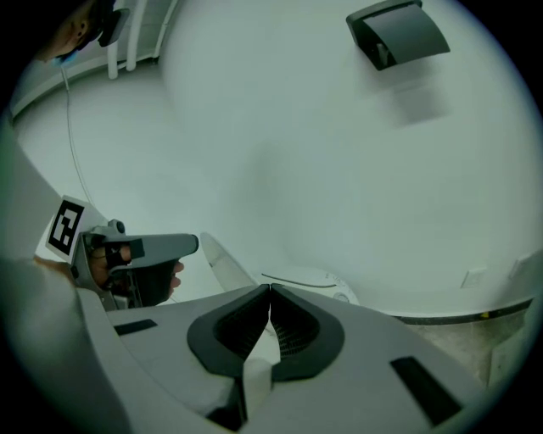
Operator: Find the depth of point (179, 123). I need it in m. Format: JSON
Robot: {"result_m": 0.772}
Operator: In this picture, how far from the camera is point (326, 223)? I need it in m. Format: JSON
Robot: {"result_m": 0.456}
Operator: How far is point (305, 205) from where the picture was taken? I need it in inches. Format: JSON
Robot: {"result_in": 18.9}
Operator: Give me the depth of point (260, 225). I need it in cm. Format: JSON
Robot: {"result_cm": 73.8}
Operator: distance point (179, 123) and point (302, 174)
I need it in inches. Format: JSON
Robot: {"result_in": 43.9}
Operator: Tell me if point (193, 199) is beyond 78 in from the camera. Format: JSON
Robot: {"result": false}
